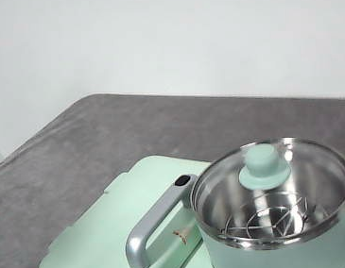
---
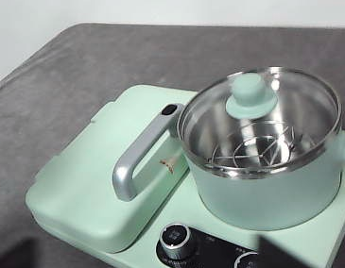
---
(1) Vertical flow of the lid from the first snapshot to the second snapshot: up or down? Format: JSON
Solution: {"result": "up"}
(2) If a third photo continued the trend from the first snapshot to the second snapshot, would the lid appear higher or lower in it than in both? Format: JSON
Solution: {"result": "higher"}
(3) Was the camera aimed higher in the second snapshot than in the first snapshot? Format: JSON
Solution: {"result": "no"}
